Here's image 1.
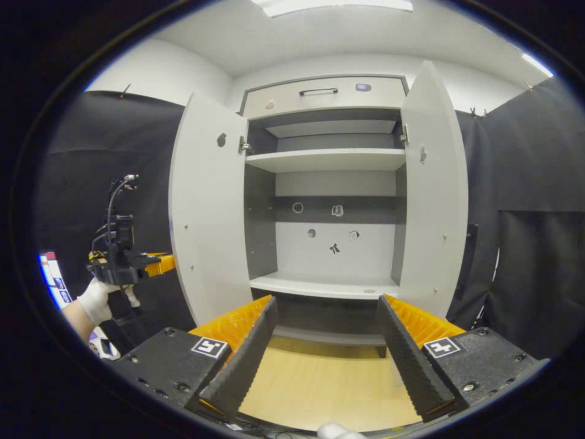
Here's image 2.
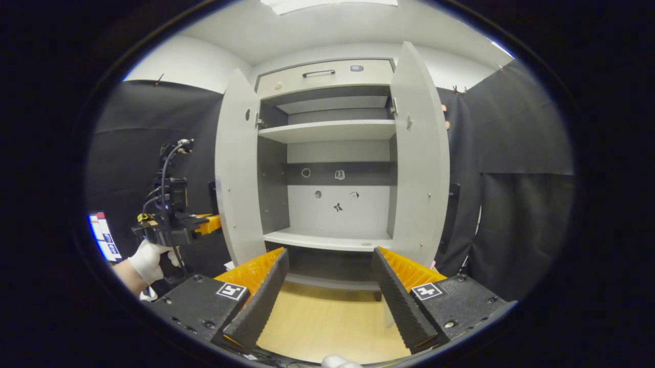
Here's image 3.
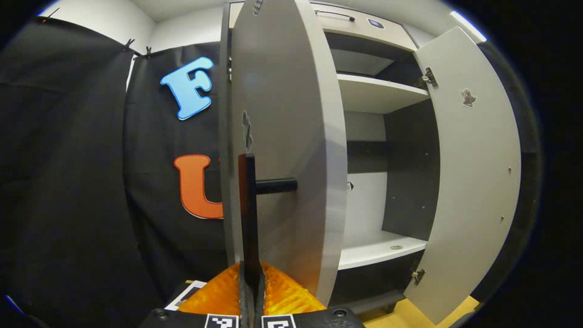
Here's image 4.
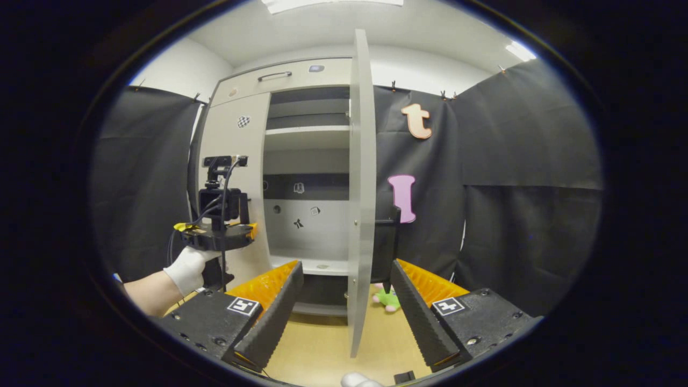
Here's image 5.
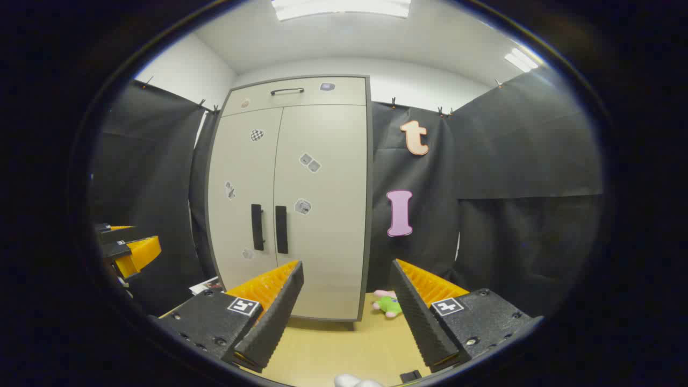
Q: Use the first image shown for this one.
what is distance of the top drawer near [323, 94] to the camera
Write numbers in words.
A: forty-seven centimetres
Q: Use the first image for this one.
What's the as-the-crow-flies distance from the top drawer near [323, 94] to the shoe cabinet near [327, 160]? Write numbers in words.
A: twenty-four centimetres
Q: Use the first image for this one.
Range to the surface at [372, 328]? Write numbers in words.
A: fifty-seven centimetres
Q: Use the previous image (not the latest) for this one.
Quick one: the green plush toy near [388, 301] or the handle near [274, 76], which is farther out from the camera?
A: the green plush toy
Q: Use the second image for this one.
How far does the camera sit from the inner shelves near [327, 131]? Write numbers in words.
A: fifty-four centimetres
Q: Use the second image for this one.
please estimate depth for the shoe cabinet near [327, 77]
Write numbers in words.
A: forty-five centimetres
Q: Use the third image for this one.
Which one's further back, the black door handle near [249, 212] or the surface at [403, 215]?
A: the surface at [403, 215]
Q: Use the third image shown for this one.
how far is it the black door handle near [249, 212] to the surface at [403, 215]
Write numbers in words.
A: fifty-four centimetres
